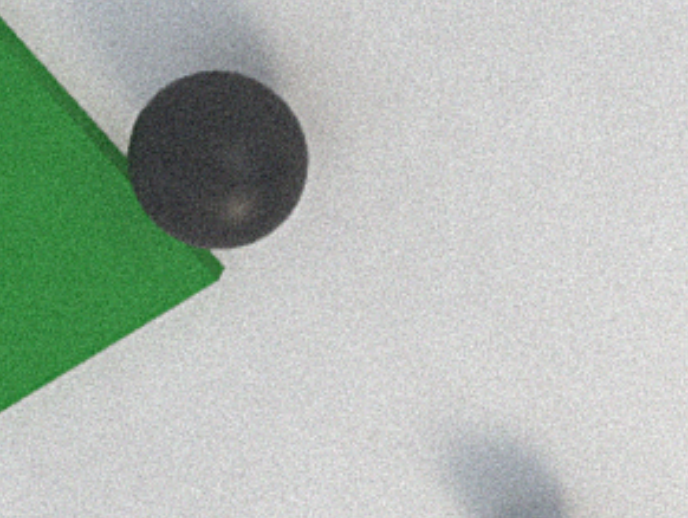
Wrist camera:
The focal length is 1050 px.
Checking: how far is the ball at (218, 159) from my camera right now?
23.4 cm.
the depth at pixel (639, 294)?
27.7 cm.
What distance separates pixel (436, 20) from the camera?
24.9 cm.
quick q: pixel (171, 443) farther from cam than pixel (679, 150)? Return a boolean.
True
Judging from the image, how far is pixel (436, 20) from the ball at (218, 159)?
6.2 cm.
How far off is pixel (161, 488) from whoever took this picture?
34.9 cm.
